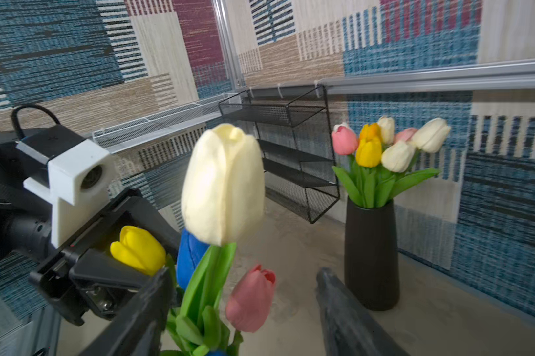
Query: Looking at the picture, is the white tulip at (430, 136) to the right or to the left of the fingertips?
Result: right
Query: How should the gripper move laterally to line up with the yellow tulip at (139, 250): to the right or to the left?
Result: left
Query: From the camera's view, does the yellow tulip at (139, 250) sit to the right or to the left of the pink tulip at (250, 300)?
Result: left
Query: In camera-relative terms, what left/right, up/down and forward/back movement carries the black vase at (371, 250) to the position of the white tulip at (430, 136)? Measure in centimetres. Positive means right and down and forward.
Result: [2.2, -17.6, -9.6]
